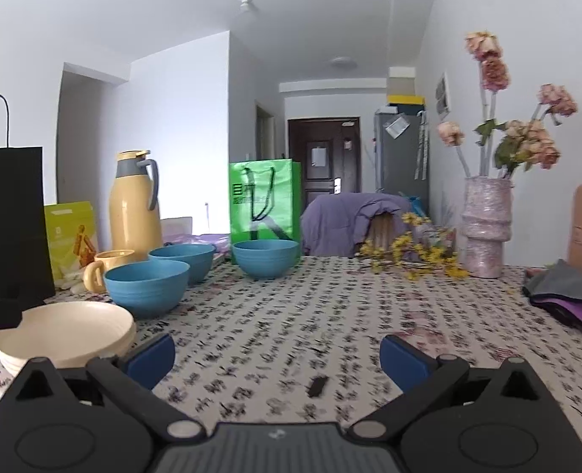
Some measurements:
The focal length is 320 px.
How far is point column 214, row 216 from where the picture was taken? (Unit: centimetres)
313 cm.
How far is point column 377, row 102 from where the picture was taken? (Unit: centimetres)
456 cm.
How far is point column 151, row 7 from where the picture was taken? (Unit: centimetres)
211 cm.
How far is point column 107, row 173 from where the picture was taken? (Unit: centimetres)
338 cm.
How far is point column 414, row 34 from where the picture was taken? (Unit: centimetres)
257 cm.
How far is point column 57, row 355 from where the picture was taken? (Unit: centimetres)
28 cm.
